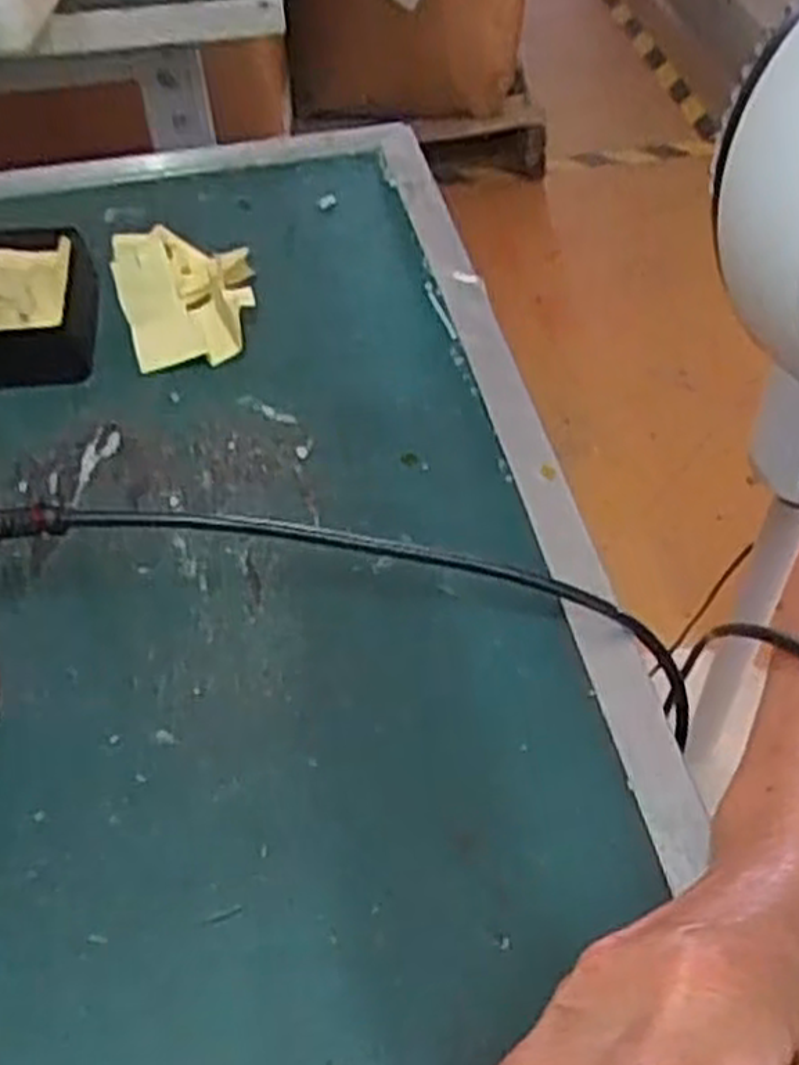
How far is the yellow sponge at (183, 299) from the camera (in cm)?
44.1
